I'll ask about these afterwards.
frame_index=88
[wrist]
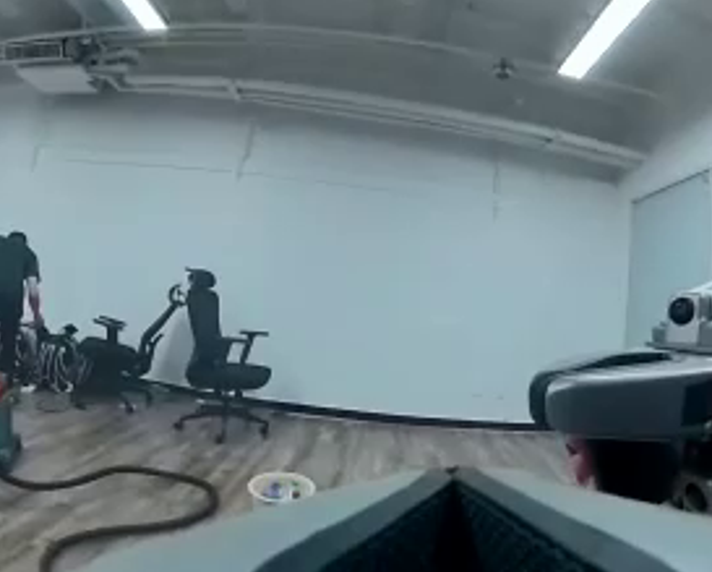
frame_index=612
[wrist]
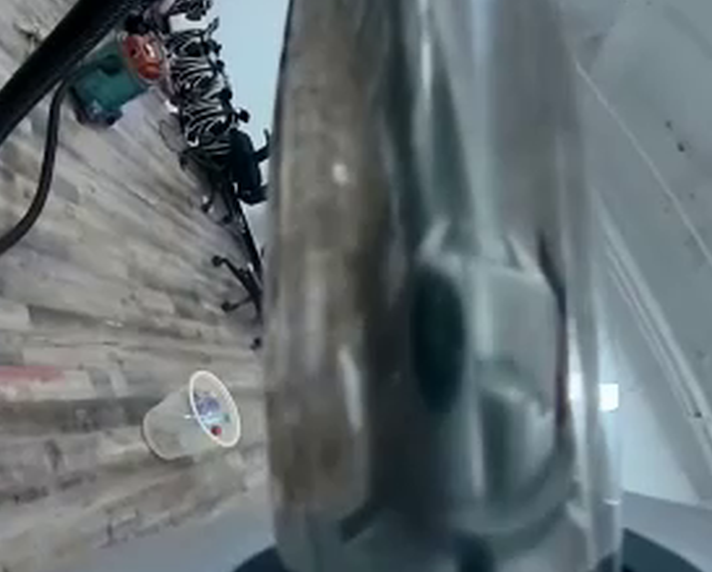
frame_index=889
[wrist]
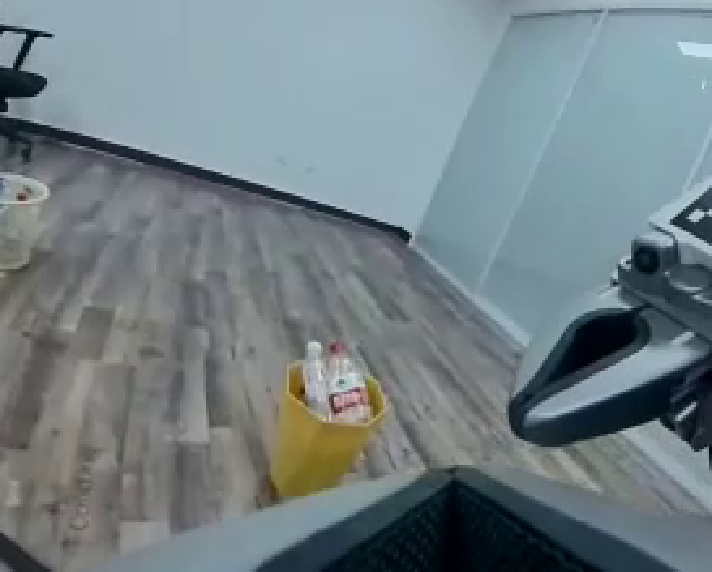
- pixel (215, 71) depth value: 2.71 m.
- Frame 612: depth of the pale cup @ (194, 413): 1.21 m.
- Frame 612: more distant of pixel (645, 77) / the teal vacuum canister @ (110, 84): Pixel (645, 77).
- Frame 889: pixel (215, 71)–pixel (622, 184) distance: 2.87 m.
